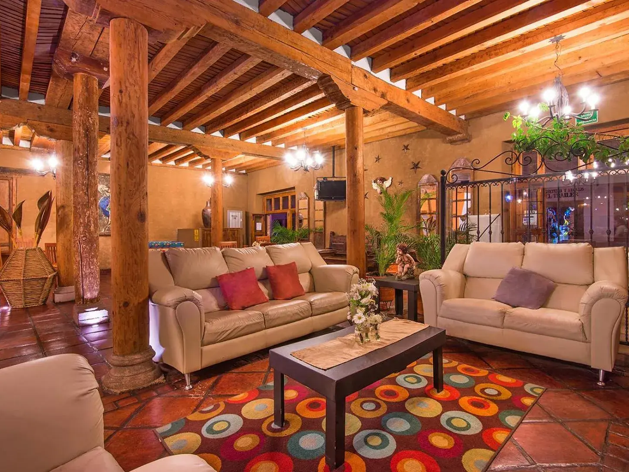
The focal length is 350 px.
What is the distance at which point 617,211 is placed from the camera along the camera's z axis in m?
5.21

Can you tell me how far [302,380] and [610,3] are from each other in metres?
4.47

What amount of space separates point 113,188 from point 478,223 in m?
4.13

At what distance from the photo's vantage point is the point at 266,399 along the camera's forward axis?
241cm

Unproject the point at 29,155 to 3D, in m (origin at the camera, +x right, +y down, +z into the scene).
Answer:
(-6.81, -1.93, 8.54)

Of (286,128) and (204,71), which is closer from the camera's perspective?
(204,71)

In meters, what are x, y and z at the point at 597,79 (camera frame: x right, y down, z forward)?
(4.02, -2.21, 4.80)

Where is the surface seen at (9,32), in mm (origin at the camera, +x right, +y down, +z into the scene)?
(-3216, -2144, 3772)

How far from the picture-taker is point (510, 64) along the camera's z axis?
14.5 ft

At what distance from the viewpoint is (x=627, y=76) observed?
15.3 ft

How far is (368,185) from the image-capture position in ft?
27.0

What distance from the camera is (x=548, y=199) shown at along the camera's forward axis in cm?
581

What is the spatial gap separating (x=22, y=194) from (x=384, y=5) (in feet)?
30.5

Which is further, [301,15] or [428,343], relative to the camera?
[301,15]

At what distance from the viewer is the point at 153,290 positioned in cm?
289

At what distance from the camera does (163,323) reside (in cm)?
274

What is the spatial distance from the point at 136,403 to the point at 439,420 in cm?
200

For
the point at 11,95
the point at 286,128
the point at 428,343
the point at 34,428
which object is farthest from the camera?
the point at 286,128

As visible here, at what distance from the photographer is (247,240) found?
486 inches

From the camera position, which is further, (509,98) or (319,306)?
(509,98)

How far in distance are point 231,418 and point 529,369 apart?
237cm

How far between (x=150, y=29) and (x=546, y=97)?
400 cm

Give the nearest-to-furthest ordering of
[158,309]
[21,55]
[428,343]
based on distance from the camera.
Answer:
1. [428,343]
2. [158,309]
3. [21,55]
